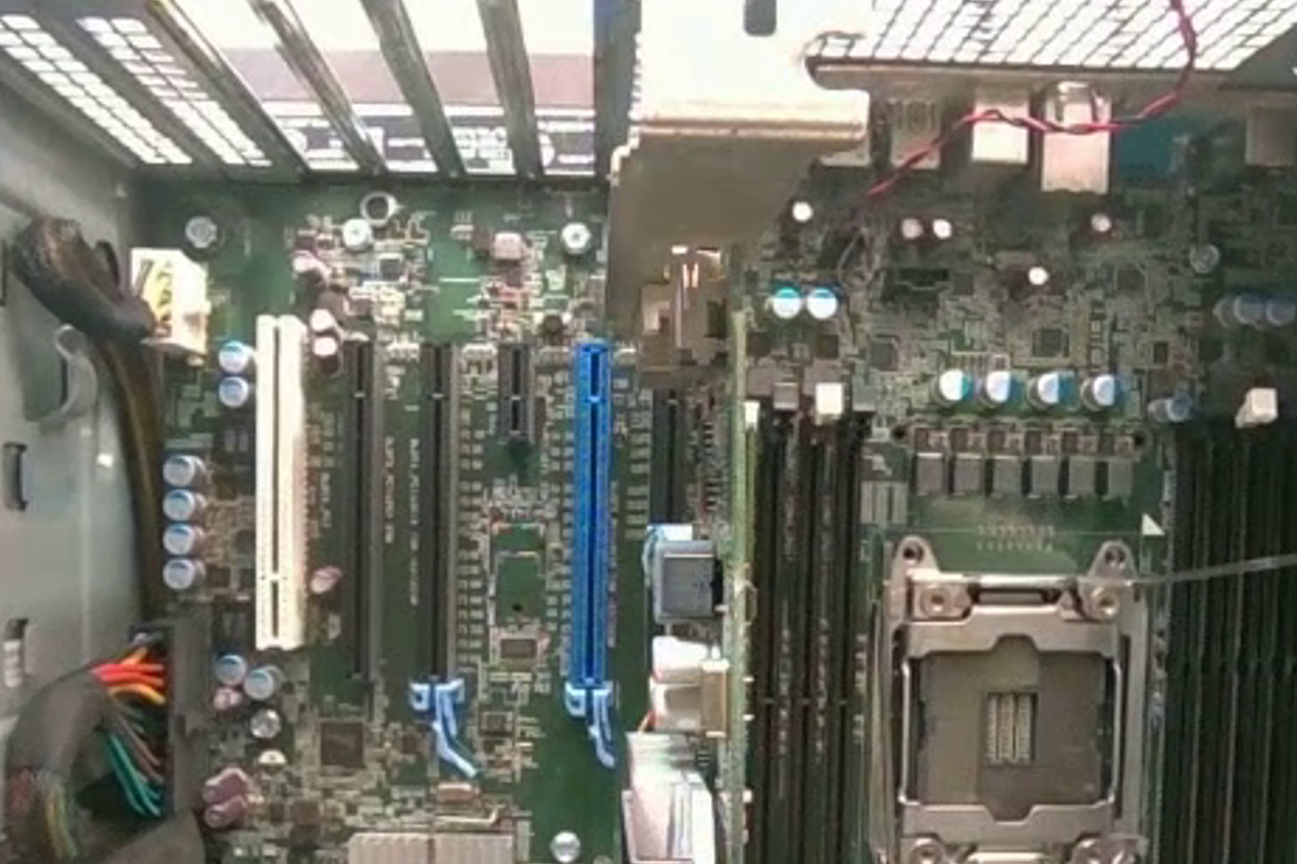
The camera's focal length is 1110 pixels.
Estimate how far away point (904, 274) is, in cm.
29.7
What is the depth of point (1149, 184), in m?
0.298
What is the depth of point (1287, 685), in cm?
30.3
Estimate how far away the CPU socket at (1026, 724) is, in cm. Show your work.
Physical size ~ 7.6 cm
Endpoints: (870, 722), (1141, 726)
Size in the image = sqrt((1141 - 870)**2 + (726 - 722)**2) = 271 px
Distance from the camera = focal length * physical size / size in the image = 1110 * 7.6 / 271 = 31.1 cm
